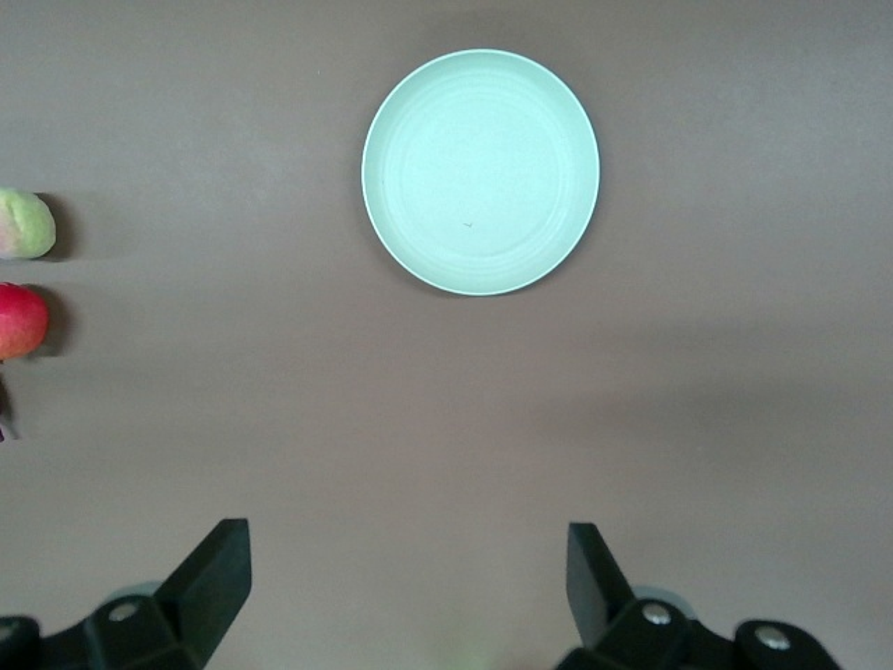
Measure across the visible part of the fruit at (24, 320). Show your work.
Real span ≈ 6.6 cm
Endpoints: (24, 288), (24, 353)
Apparent span = 353 - 288 = 65 px
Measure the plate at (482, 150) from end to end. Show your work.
Real span ≈ 23.1 cm
Endpoints: (463, 52), (498, 294)
Apparent span = √((498 - 463)² + (294 - 52)²) = 245 px
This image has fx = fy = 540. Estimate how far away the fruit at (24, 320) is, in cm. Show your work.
Distance = focal length × real span / apparent span = 540 × 6.6 / 65 = 54.8 cm
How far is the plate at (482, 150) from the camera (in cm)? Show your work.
Distance = focal length × real span / apparent span = 540 × 23.1 / 245 = 50.9 cm
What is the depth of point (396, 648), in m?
0.649
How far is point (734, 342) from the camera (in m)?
0.566
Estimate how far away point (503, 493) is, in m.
0.606
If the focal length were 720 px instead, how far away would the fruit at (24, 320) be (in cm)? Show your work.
Distance = focal length × real span / apparent span = 720 × 6.6 / 65 = 73.1 cm
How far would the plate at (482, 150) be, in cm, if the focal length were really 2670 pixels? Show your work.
Distance = focal length × real span / apparent span = 2670 × 23.1 / 245 = 251.7 cm
